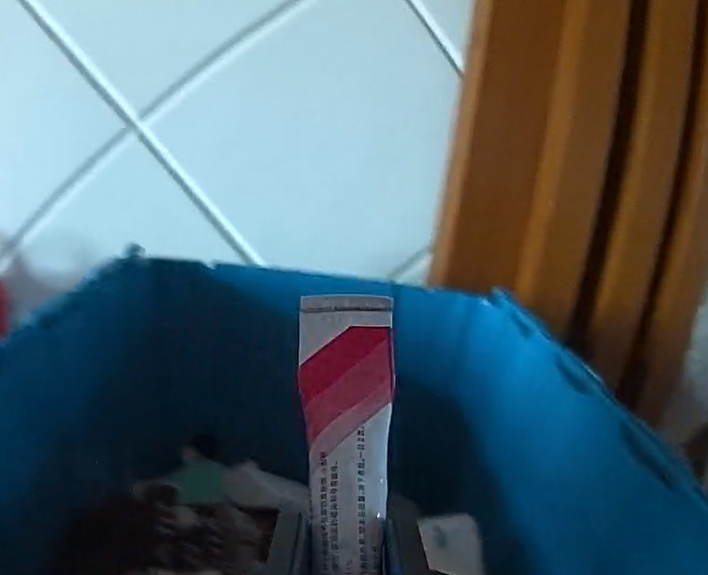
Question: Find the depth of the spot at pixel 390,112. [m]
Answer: Around 0.785 m.

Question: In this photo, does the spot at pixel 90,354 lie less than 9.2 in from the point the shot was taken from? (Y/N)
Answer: N

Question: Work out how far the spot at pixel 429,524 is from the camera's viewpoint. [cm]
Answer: It's 37.4 cm away.

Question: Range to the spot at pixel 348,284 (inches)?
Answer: I'd estimate 22.8 in.

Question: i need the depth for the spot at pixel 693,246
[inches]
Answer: Somewhere near 31.8 in.

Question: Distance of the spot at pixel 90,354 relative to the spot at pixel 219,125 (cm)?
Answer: Around 42.7 cm, point to point.

